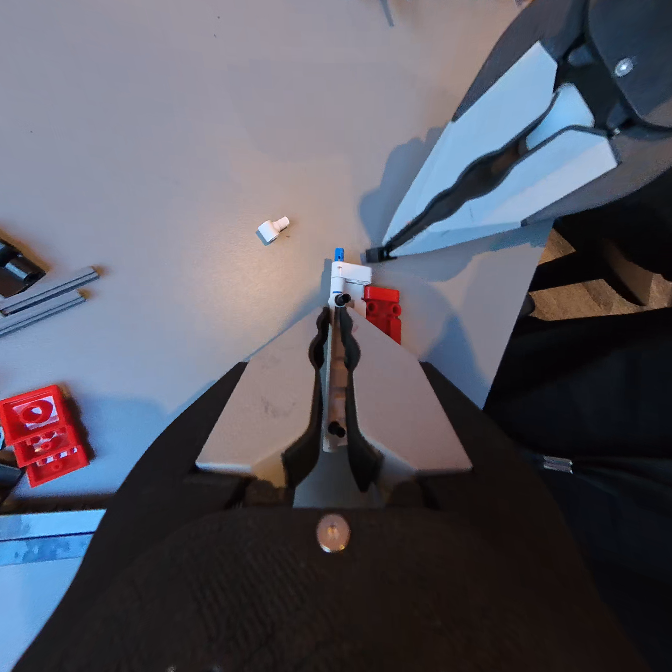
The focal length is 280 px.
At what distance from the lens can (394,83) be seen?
0.183 meters

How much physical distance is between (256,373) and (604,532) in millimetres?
233

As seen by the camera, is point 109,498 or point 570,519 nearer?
point 109,498

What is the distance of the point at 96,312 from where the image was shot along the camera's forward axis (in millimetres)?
113

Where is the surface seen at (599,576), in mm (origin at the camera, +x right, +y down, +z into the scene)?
(155, 142, 166)

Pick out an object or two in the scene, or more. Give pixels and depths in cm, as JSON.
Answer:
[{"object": "white connector", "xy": [351, 274], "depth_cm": 15.0}, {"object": "blue pin", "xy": [339, 253], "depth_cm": 15.1}]

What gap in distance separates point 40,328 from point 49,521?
69 mm

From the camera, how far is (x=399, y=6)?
0.610ft

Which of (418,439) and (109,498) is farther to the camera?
(109,498)

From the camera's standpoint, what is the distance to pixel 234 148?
138 mm

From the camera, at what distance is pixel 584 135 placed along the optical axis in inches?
4.81

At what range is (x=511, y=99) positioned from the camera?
0.126 metres

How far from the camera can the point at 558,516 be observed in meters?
0.056

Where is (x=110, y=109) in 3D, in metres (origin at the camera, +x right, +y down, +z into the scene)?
(-0.094, -0.094, 0.117)

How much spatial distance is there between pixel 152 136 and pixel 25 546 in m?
0.164

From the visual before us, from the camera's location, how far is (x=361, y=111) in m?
0.171

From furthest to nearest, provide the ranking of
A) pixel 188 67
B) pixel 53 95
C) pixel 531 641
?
pixel 188 67 > pixel 53 95 > pixel 531 641

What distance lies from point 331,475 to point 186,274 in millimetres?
127
